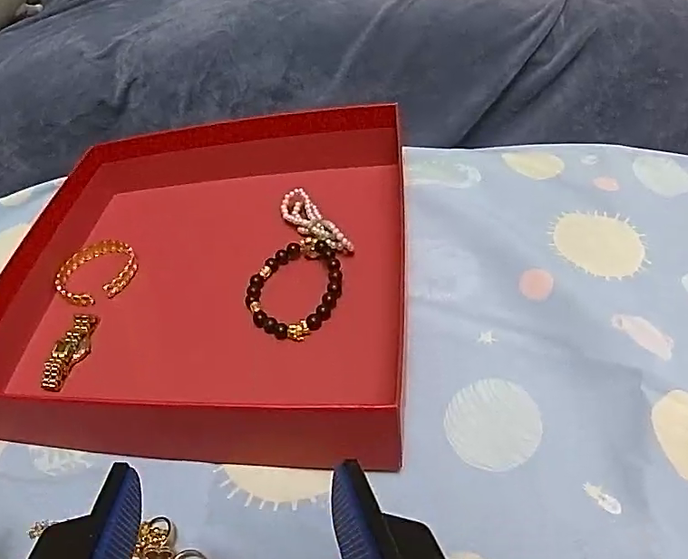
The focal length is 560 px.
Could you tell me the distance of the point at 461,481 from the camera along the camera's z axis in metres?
0.226

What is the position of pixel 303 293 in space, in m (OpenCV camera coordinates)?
(-0.023, 0.008, 0.316)

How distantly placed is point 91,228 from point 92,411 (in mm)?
217

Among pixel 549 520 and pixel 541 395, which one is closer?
pixel 549 520

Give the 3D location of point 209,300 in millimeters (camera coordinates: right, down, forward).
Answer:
(-79, 12, 322)

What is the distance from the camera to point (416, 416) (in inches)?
9.97

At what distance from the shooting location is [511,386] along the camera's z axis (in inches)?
10.19

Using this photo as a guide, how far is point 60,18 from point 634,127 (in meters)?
1.097

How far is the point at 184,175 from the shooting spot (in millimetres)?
414

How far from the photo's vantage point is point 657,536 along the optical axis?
19.1cm

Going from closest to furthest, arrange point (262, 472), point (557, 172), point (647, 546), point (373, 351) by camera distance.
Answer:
1. point (647, 546)
2. point (262, 472)
3. point (373, 351)
4. point (557, 172)

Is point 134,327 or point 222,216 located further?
point 222,216

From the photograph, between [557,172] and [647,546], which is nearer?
[647,546]

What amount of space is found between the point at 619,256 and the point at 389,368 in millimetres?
165

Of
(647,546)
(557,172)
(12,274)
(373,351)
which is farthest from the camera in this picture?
(557,172)

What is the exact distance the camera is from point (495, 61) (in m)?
0.745

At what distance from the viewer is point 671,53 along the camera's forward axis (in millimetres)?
695

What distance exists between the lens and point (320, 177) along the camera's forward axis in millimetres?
398

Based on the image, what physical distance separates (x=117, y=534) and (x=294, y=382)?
0.626 feet

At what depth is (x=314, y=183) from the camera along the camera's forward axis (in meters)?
0.393

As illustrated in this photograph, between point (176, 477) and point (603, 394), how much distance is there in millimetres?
206

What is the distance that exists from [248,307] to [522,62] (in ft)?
2.060

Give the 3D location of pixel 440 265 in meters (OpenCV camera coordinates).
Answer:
(0.056, -0.008, 0.319)
